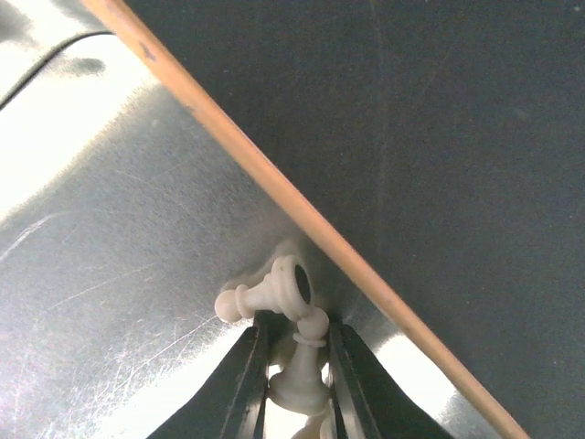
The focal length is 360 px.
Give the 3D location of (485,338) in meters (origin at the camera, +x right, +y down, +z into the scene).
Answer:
(0.056, 0.034, 0.101)

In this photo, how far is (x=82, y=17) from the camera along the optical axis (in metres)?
0.09

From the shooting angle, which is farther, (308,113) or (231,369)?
(308,113)

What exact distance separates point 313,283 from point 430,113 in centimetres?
5.5

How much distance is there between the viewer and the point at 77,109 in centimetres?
8.9

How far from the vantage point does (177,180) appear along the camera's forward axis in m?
0.09

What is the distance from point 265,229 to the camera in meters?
0.09

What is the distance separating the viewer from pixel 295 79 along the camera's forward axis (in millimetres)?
93

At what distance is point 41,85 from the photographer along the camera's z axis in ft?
0.28

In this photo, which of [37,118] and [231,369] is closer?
[231,369]

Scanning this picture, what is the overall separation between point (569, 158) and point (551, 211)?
1.5 centimetres

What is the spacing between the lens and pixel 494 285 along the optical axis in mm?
100

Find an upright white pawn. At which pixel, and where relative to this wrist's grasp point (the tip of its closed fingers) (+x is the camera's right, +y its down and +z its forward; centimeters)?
(300, 377), offset (0.0, 0.5, -0.8)

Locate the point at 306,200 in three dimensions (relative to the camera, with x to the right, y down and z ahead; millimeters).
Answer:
(5, -5, 94)

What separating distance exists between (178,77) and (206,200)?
0.03m

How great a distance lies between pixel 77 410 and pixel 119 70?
92mm

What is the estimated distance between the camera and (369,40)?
0.303ft
